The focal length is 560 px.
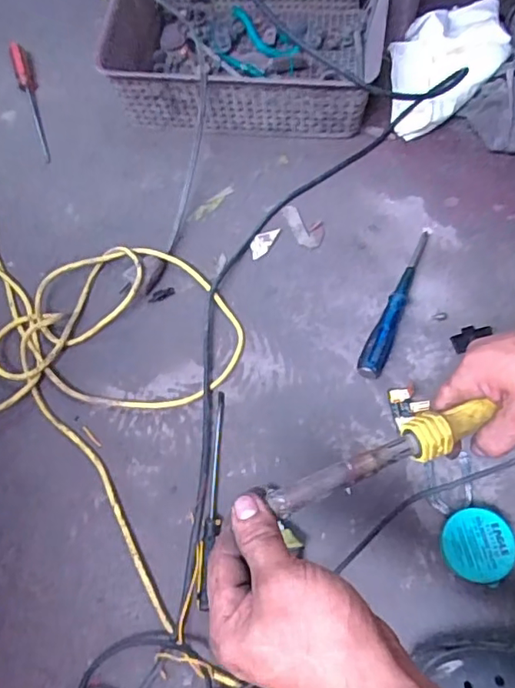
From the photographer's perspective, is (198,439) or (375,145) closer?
(198,439)

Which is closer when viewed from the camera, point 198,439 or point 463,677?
point 463,677

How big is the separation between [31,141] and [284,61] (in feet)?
1.201

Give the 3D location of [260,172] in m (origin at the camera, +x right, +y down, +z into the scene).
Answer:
(0.005, -0.226, 0.742)

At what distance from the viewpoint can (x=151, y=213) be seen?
718mm

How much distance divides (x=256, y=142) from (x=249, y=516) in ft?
1.866

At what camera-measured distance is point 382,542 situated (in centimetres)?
53.1

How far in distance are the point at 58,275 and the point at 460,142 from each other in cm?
54.0

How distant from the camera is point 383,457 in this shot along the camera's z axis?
0.361 m

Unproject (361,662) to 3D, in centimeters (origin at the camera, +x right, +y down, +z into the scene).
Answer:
(4.9, 15.1, 26.2)

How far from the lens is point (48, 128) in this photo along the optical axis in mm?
777

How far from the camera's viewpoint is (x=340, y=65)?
0.807m

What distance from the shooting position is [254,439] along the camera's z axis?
1.923ft

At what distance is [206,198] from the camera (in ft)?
2.358

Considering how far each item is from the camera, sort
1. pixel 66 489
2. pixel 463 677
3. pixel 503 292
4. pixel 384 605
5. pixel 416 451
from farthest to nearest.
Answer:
pixel 503 292
pixel 66 489
pixel 384 605
pixel 463 677
pixel 416 451

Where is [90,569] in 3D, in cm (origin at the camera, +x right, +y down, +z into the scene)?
(-16.0, 21.6, 54.4)

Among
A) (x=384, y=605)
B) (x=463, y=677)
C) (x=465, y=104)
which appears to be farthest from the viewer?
(x=465, y=104)

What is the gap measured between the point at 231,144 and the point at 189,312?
25.7 centimetres

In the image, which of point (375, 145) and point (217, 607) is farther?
point (375, 145)

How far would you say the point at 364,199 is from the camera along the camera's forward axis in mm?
706

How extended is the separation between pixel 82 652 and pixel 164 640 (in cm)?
7.5

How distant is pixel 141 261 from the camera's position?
66.0 centimetres

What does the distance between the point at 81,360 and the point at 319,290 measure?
0.282 metres
